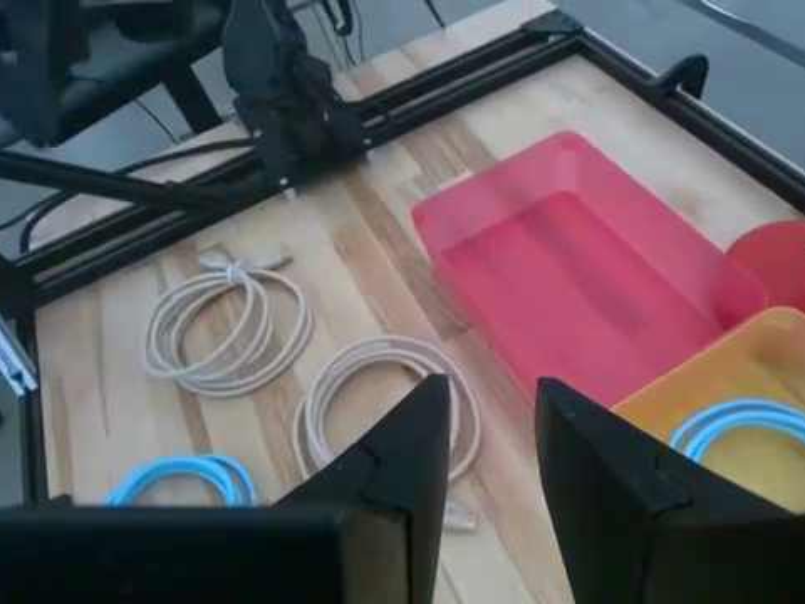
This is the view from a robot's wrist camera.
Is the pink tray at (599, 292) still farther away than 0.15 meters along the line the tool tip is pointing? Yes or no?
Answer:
Yes
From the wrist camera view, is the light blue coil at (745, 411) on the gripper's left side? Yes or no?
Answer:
No
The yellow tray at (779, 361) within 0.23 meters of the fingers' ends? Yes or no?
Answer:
No
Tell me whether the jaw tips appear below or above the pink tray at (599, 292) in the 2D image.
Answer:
Below
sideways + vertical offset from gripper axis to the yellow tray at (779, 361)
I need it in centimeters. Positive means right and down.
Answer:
(+25, +13)
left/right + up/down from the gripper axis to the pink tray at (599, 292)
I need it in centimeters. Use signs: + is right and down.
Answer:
(+13, +11)
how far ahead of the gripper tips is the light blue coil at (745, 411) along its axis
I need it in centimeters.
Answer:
24
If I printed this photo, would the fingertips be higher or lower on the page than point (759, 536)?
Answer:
Higher
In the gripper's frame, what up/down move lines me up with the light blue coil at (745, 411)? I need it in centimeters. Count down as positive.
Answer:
+15
